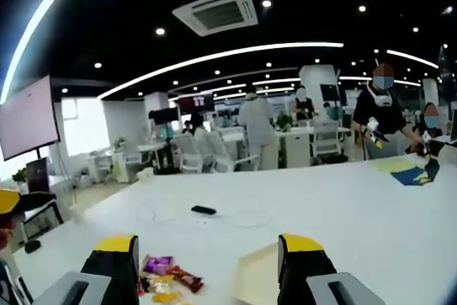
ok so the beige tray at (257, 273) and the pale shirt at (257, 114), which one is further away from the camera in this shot The pale shirt is deeper.
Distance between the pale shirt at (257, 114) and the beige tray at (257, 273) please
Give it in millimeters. Just about 2130 millimeters.
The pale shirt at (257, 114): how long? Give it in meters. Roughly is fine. Best guess, 0.64 meters.
